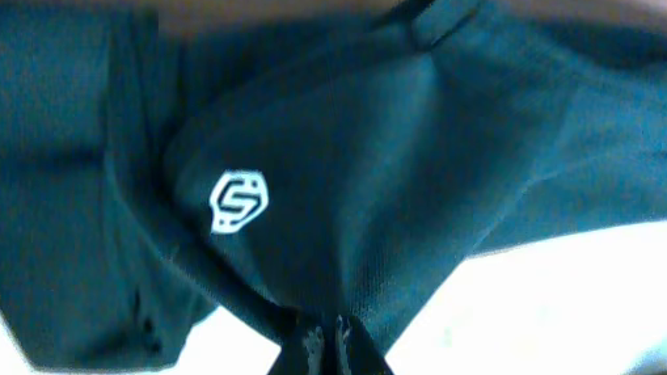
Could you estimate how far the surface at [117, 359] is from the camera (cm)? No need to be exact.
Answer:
The camera is 24 centimetres from the surface at [117, 359].
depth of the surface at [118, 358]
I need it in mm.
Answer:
Maybe 238 millimetres.
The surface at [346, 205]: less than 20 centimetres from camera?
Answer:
No
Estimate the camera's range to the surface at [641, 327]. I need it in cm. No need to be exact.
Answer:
I'd estimate 43 centimetres.
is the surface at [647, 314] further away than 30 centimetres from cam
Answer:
Yes
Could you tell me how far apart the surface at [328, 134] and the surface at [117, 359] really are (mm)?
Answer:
About 174 millimetres.
